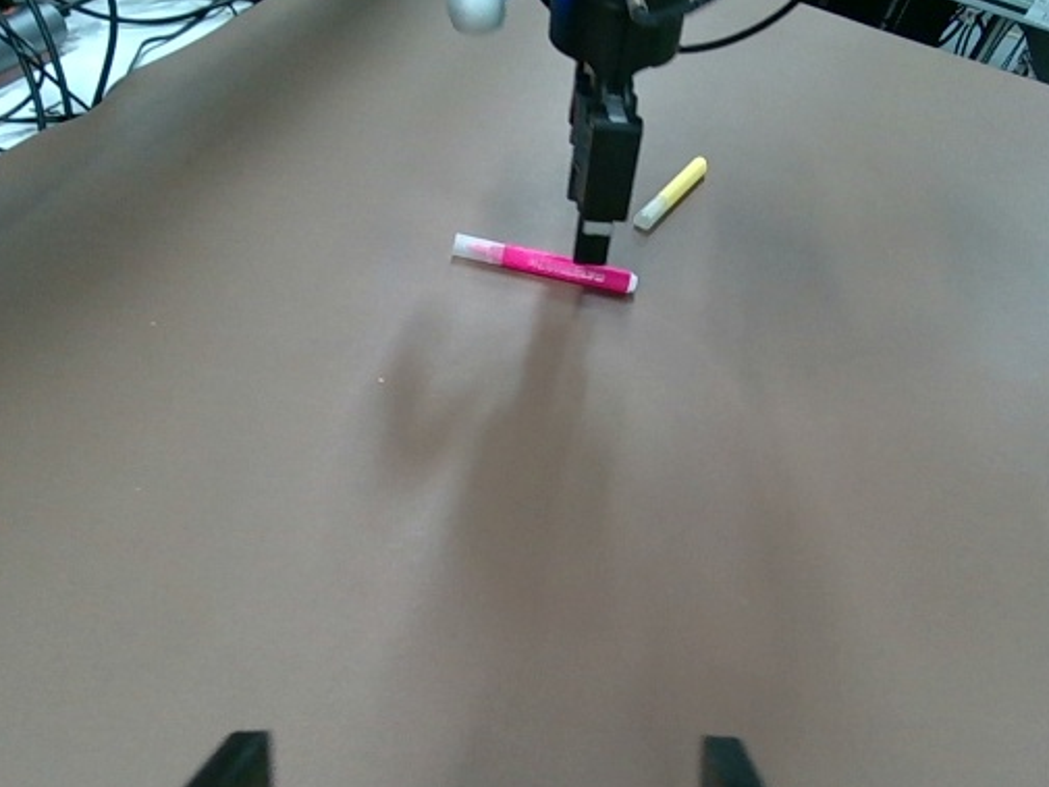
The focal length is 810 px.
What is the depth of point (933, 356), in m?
0.62
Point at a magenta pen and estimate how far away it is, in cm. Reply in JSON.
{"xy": [516, 258], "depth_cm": 57.4}
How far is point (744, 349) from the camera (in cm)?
57.4
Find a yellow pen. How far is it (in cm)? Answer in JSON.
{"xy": [694, 171], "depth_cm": 71.1}
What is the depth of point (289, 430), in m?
0.44
